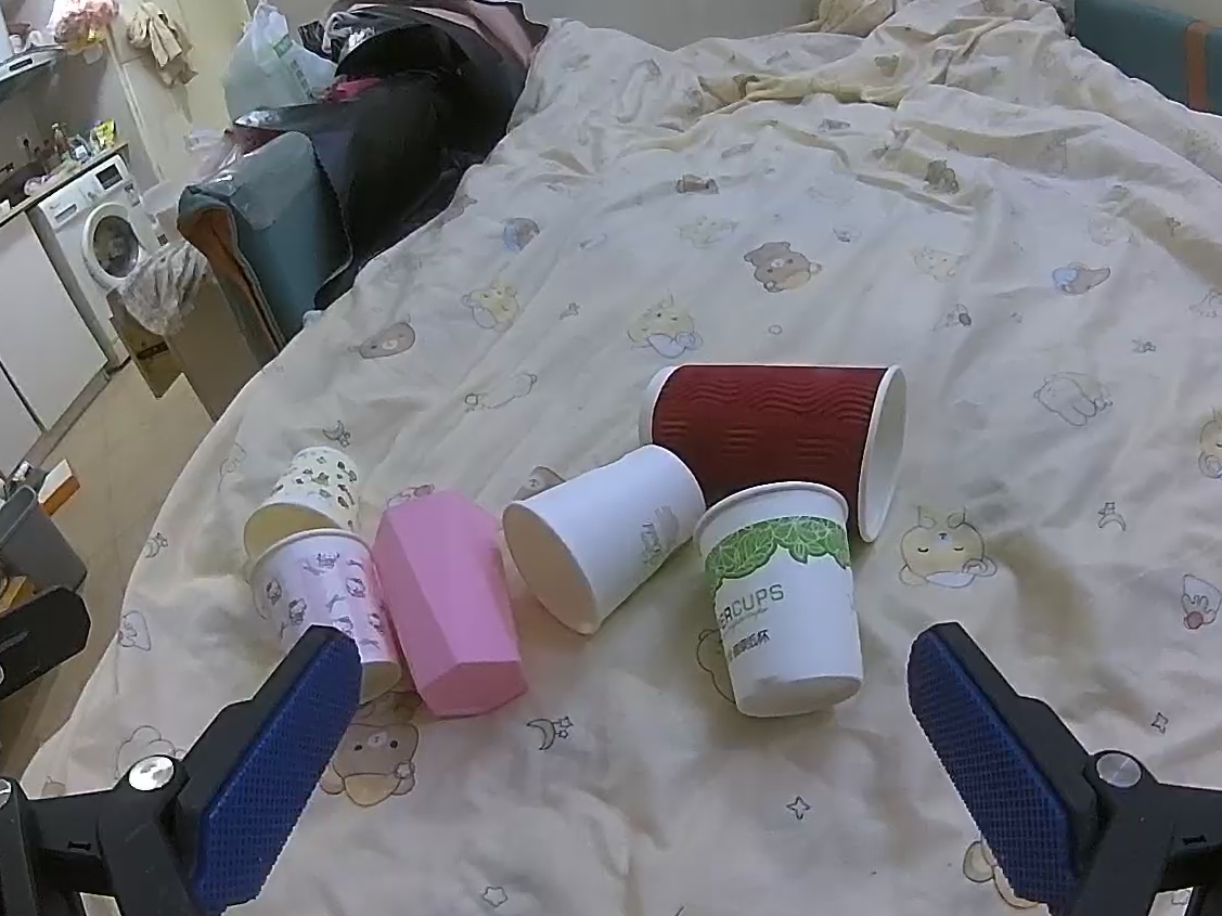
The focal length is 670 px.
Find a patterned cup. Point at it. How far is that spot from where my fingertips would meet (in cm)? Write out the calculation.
Where the fingertips would meet: at (639, 625), depth ≈ 12.9 cm
Patterned cup: at (771, 544), depth ≈ 26.3 cm
Ahead = object depth - fingertip depth = 26.3 - 12.9 = 13.4 cm
Right of the fingertips ≈ 5.4 cm
Down from the fingertips ≈ 0.5 cm
Total distance = sqrt(ahead^2 + right^2 + down^2) = sqrt(13.4^2 + 5.4^2 + 0.5^2) = 14.5 cm
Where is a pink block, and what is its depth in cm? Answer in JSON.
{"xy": [440, 564], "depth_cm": 29.8}
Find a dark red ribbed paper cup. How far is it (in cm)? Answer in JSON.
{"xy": [747, 427], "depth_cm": 32.2}
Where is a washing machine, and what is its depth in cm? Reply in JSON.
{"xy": [97, 231], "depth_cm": 202.1}
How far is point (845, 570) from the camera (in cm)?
26.3
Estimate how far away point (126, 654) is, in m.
0.288
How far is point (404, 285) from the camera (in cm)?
57.8
